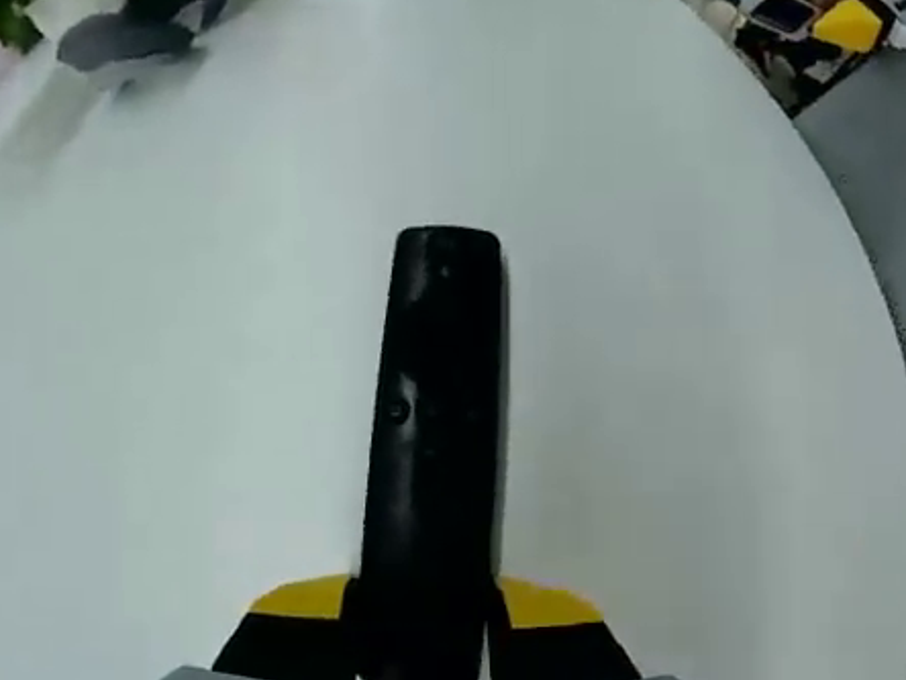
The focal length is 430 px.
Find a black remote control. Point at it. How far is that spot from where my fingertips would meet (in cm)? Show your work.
Where the fingertips would meet: at (421, 531), depth ≈ 12.4 cm
Black remote control: at (423, 589), depth ≈ 10.1 cm
Ahead = object depth - fingertip depth = 10.1 - 12.4 = -2.3 cm
Right of the fingertips ≈ 0.1 cm
Down from the fingertips ≈ 0.7 cm
Distance = √(ahead² + right² + down²) = √((-2.3)² + 0.1² + 0.7²) = 2.4 cm
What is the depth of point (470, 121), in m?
0.181
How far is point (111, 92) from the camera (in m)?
0.234
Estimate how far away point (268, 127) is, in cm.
18.9
